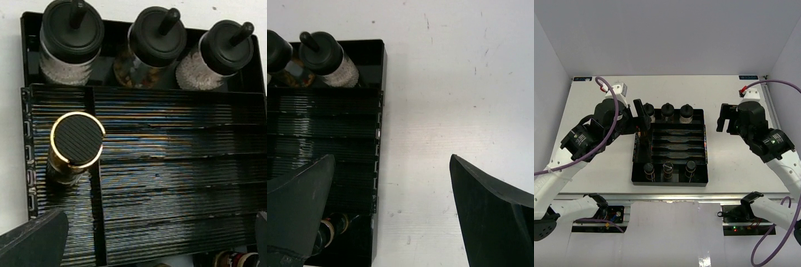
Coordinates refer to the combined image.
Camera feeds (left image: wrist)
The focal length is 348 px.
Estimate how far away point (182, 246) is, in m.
0.471
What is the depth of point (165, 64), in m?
0.402
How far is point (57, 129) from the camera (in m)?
0.271
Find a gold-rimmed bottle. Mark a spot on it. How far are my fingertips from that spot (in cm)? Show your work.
Where the fingertips would meet: pixel (159, 219), depth ≈ 14.9 cm
Gold-rimmed bottle: pixel (76, 141), depth ≈ 27.5 cm
Ahead = object depth - fingertip depth = 27.5 - 14.9 = 12.6 cm
Right of the fingertips ≈ -7.0 cm
Down from the fingertips ≈ -4.7 cm
Straight-line distance = sqrt(ahead^2 + right^2 + down^2) = sqrt(12.6^2 + (-7.0)^2 + (-4.7)^2) = 15.2 cm
